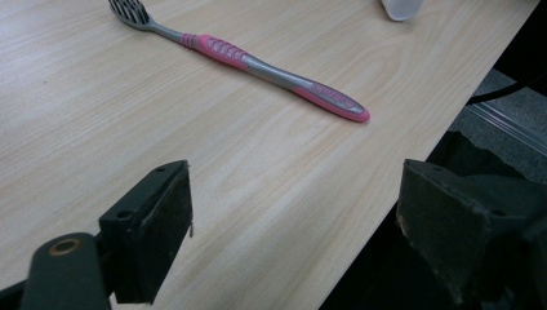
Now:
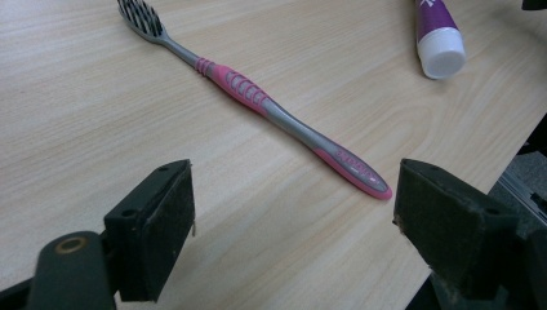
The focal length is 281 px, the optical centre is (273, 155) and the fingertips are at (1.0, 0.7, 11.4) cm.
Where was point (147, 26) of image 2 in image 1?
[135, 15]
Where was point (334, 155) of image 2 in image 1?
[311, 89]
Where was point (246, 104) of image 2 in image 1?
[228, 63]
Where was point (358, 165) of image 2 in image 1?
[333, 94]
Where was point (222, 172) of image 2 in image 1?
[216, 119]
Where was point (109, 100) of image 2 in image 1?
[113, 79]
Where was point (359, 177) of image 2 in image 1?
[337, 105]
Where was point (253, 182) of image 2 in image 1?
[245, 123]
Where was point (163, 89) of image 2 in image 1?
[157, 64]
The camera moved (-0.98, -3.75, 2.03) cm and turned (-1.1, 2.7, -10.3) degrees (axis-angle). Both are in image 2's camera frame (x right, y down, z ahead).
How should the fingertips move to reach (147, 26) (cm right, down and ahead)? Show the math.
Same point in image 1: (135, 15)
Lens distortion: small
Corrected for the turn = (135, 15) rotated by (1.1, -2.7, 10.3) degrees = (146, -20)
Disparity in y = -20 − 26 = -46 px
Pixels from centre = -20 − 155 = -175 px
Depth = (focal length × move down − pixels from centre × move ahead) / disparity = (281 × (-3.75) − (-175) × 2.03) / (-46) = (-1053.75 − (-355.25)) / (-46) = -698.5 / (-46) = 15.2 cm
Right of the camera = (x − centre x) × depth / focal length = (147 − 273) × 15.2 / 281 = -6.8 cm
Down from the camera = (y − centre y) × depth / focal length = (26 − 155) × 15.2 / 281 = -7.0 cm
Offset = (right, down, depth) − fingertips = (-6.8, -7.0, 15.2) − (1.0, 0.7, 11.4) = (-7.8, -7.7, 3.8) cm
If I closed now, would that point be between the fingertips? no
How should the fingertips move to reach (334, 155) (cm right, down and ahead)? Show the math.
Same point in image 1: (311, 89)
Lens distortion: small
Corrected for the turn = (311, 89) rotated by (1.1, -2.7, 10.3) degrees = (309, 90)
Disparity in y = 90 − 155 = -65 px
Pixels from centre = 90 − 155 = -65 px
Depth = (focal length × move down − pixels from centre × move ahead) / disparity = (281 × (-3.75) − (-65) × 2.03) / (-65) = (-1053.75 − (-131.95)) / (-65) = -921.8 / (-65) = 14.2 cm
Right of the camera = (x − centre x) × depth / focal length = (334 − 273) × 14.2 / 281 = 3.1 cm
Down from the camera = (y − centre y) × depth / focal length = (155 − 155) × 14.2 / 281 = 0.0 cm
Offset = (right, down, depth) − fingertips = (3.1, 0.0, 14.2) − (1.0, 0.7, 11.4) = (2.1, -0.7, 2.8) cm
If I closed now, would that point be between the fingertips? no
